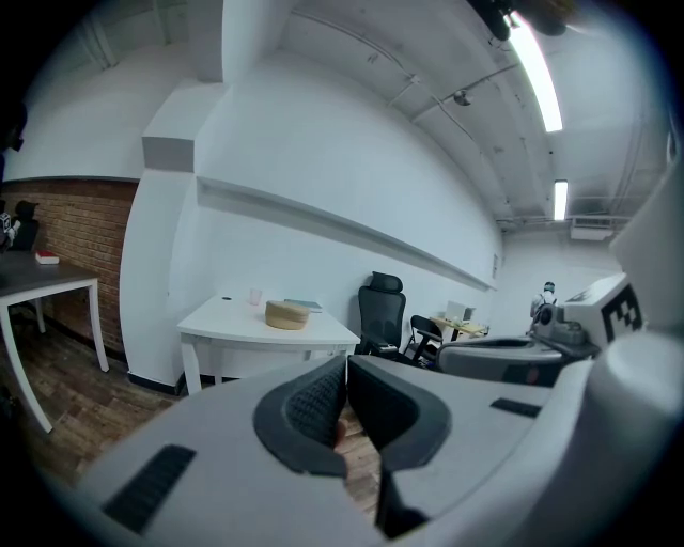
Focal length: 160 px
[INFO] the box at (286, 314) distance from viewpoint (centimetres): 70
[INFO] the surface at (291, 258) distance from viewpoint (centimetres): 117
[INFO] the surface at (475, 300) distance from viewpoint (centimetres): 290
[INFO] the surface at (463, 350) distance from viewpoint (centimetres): 11
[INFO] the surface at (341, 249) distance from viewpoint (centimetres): 136
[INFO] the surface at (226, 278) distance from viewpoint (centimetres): 97
